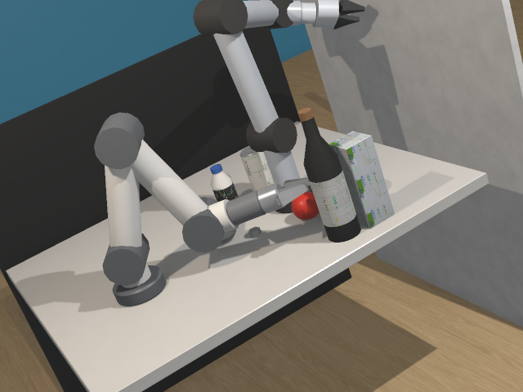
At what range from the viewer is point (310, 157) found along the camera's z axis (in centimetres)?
177.2

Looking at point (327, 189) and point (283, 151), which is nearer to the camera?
point (327, 189)

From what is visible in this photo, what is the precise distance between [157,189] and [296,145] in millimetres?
734

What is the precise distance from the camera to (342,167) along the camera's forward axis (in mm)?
1824

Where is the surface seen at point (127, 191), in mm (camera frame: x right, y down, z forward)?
(-288, -10, 1799)

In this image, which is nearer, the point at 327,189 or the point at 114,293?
the point at 327,189

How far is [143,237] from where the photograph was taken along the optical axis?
192.2cm

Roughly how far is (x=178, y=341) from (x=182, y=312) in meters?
0.11

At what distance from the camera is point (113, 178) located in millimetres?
1787

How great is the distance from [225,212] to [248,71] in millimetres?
332

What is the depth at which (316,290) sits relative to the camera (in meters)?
2.83

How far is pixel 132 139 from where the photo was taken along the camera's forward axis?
173.3 cm

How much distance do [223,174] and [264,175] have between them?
119 millimetres

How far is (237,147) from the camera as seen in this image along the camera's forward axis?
8.442ft

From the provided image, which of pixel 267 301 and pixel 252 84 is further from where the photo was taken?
pixel 252 84

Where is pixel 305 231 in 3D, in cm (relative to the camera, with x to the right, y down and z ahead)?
(10.1, 8.2, 194.1)

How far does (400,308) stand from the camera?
103.38 inches
